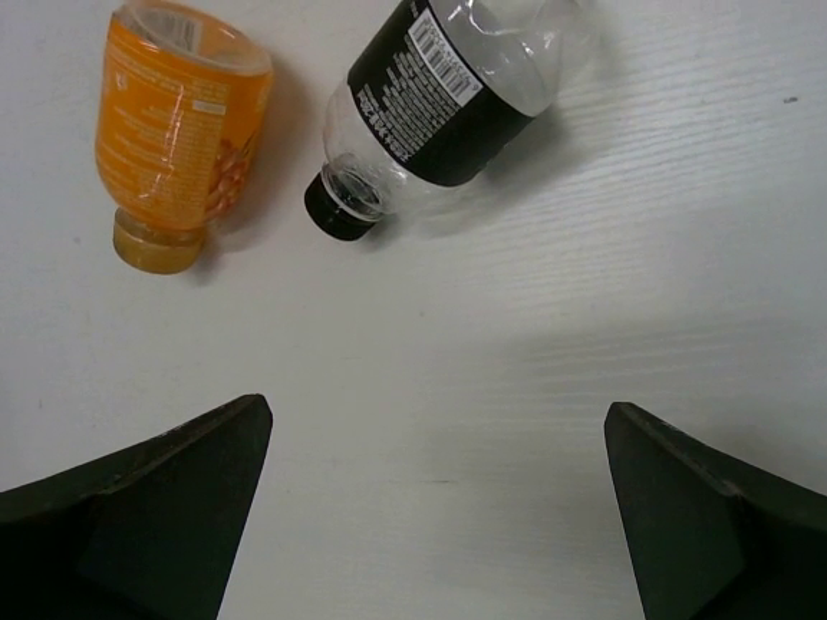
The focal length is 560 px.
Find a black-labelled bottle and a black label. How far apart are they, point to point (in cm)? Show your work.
Black-labelled bottle: at (454, 75), depth ≈ 17.7 cm
Black label: at (425, 106), depth ≈ 18.6 cm
Offset across the image ≈ 1.2 cm
Depth offset = 18.6 - 17.7 = 0.9 cm
Distance = √(offset across the image² + depth offset²) = √(1.2² + 0.9²) = 1.5 cm
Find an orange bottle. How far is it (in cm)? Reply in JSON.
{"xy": [187, 82], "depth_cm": 21.7}
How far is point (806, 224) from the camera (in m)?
0.20
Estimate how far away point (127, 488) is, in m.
0.09
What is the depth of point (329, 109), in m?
0.21
